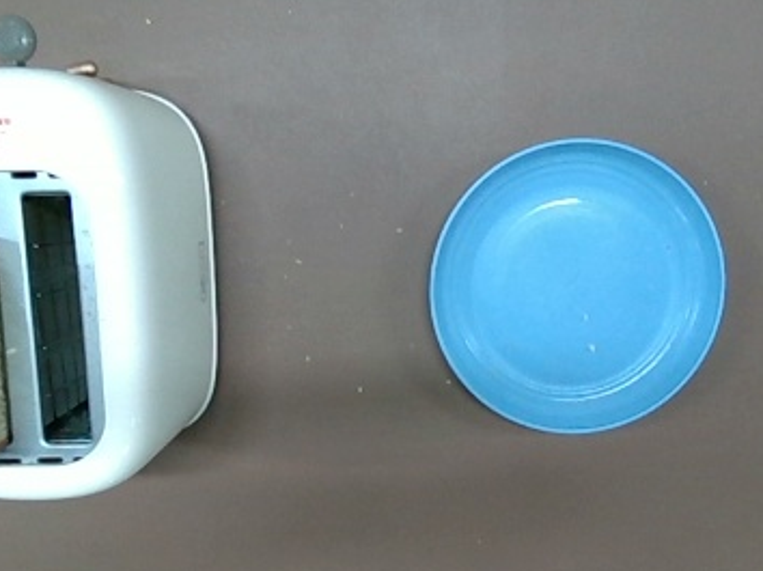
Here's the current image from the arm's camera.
the toaster @ (x=82, y=169) → the blue plate @ (x=580, y=266) length = 324 millimeters.
the blue plate width, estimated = 197 millimeters.
